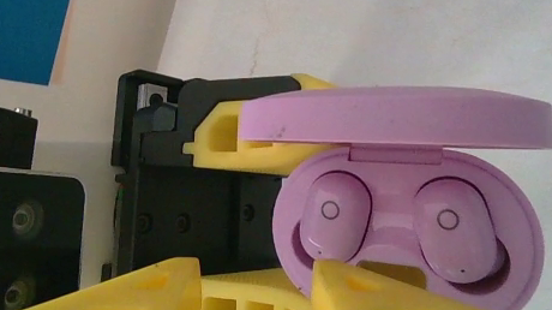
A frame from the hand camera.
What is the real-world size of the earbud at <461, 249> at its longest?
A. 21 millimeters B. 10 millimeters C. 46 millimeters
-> A
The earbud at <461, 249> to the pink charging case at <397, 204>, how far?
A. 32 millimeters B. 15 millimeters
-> B
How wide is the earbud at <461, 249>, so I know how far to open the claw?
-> 15 millimeters.
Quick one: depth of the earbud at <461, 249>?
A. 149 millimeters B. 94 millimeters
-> B
